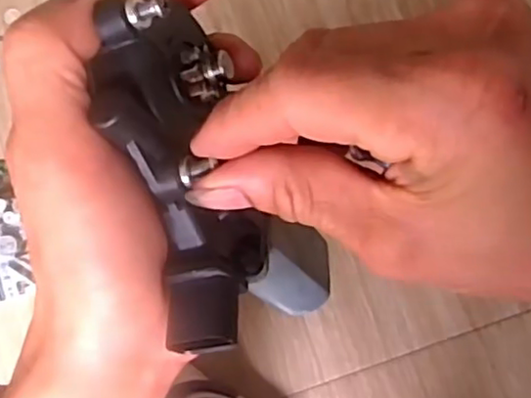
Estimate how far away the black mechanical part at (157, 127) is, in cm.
20.3
